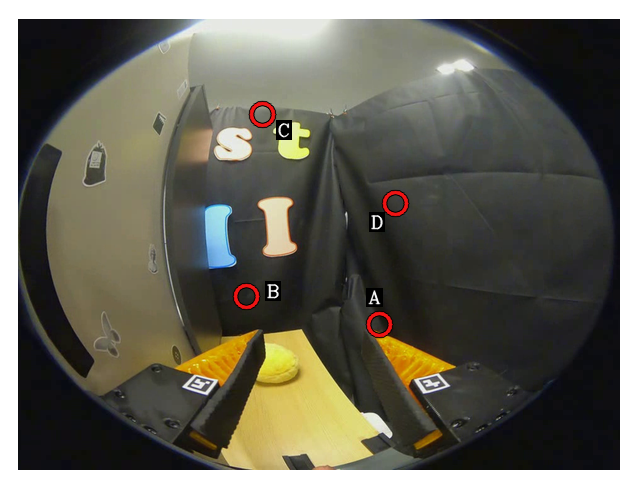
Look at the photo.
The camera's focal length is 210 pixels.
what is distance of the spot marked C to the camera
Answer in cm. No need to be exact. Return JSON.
{"result_cm": 81}

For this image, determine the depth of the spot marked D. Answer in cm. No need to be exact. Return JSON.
{"result_cm": 62}

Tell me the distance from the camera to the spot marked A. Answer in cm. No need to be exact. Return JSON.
{"result_cm": 74}

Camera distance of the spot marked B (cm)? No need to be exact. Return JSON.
{"result_cm": 77}

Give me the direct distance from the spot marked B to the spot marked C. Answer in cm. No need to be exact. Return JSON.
{"result_cm": 102}

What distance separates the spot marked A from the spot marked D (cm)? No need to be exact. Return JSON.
{"result_cm": 54}

